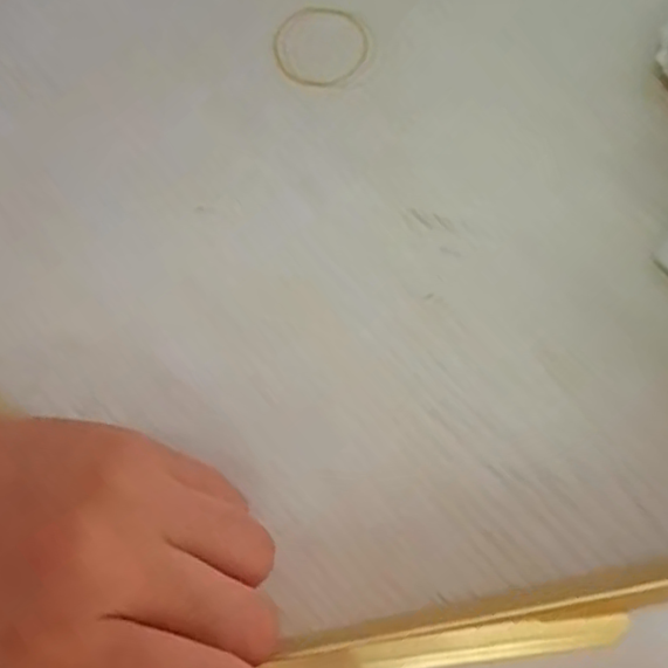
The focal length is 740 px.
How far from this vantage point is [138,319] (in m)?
0.236

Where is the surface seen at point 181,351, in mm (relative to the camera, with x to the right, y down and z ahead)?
(-48, 6, 233)

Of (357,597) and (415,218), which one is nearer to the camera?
(357,597)

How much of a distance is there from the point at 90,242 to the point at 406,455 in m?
0.126

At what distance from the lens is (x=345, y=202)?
248mm

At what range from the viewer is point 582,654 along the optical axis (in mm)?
196

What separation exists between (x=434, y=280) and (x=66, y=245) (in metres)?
0.123

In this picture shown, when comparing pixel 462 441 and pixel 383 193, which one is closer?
pixel 462 441

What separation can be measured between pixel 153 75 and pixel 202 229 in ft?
0.226

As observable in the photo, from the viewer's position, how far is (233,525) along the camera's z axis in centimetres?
17.8

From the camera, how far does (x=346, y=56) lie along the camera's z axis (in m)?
0.270

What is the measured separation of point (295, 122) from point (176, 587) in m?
0.170

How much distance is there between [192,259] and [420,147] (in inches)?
3.49

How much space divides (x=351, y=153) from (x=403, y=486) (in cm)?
11.6

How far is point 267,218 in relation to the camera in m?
0.248

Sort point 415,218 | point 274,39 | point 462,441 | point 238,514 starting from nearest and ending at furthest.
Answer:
1. point 238,514
2. point 462,441
3. point 415,218
4. point 274,39

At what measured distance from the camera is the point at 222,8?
0.921ft

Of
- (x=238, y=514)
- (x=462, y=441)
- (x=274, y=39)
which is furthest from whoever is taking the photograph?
(x=274, y=39)

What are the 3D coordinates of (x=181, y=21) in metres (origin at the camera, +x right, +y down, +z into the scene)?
(-0.058, -0.120, 0.284)

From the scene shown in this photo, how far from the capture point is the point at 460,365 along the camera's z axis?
232 millimetres

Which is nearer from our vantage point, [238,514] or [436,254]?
[238,514]

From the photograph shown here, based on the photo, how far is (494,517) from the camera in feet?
0.700

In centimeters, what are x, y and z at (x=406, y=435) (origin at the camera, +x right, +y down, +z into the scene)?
(2.2, 3.1, 22.2)
